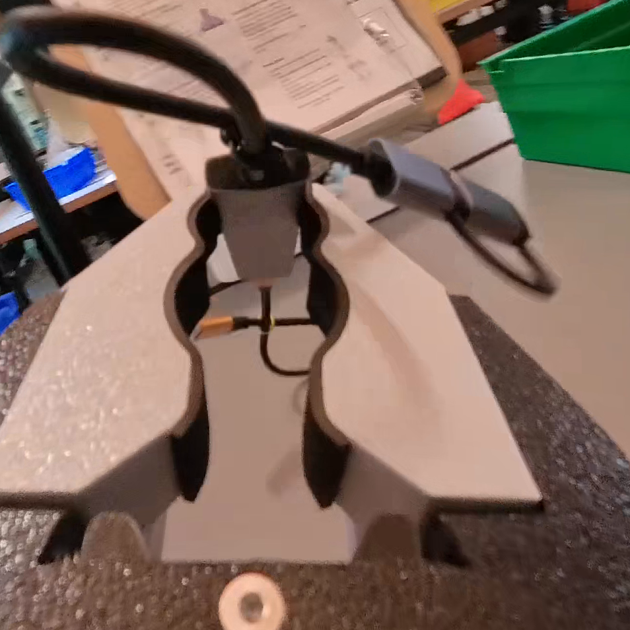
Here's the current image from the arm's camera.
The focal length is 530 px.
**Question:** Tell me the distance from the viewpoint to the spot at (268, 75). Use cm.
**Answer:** 45.1cm.

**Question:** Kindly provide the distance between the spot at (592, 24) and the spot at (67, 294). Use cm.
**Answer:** 59.7cm.

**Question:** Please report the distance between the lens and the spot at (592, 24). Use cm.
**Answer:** 51.6cm.

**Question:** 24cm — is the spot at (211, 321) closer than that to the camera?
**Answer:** No.

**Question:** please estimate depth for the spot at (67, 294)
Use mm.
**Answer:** 91mm.

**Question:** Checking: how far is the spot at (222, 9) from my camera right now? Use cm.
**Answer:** 44.8cm.

